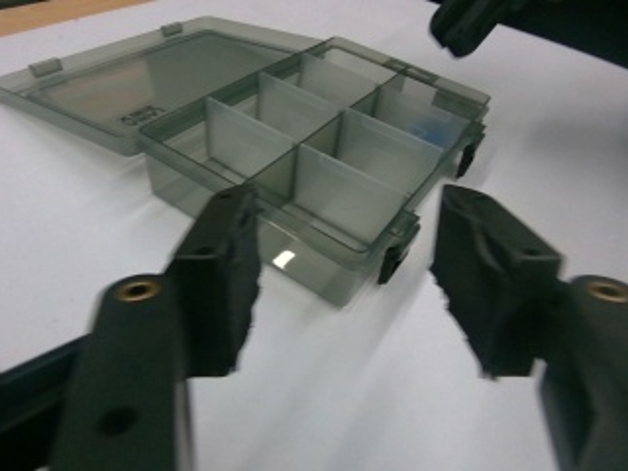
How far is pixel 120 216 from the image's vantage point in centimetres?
22.0

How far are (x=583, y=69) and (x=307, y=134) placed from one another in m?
0.417

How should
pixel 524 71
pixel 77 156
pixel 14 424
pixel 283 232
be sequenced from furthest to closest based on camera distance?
pixel 524 71 > pixel 77 156 > pixel 283 232 > pixel 14 424

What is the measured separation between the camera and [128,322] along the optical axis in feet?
0.220

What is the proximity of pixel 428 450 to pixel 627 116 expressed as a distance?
0.420 metres

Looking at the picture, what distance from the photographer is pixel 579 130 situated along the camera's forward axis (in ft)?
1.225

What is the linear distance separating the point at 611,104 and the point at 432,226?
325mm

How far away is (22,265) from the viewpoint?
19.0cm

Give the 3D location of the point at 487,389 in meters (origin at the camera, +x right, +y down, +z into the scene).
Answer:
(0.074, 0.066, 0.180)

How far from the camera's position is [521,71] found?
0.460 metres

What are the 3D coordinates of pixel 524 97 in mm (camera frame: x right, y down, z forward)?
(206, -135, 410)

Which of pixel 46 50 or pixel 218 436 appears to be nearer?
pixel 218 436

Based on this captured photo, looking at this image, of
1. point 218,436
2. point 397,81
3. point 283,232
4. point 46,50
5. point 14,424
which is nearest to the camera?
point 14,424

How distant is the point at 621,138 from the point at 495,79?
0.129 meters

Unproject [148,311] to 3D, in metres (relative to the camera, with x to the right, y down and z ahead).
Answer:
(-0.027, 0.012, 0.070)

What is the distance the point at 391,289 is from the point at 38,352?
15.4 centimetres

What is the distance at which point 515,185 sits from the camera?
29.4 cm

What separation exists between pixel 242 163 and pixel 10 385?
19.7cm

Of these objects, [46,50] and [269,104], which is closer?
[269,104]

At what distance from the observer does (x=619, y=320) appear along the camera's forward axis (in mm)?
65

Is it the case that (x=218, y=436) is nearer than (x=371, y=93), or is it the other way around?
(x=218, y=436)

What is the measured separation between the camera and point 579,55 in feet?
1.772

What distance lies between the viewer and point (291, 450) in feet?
0.498
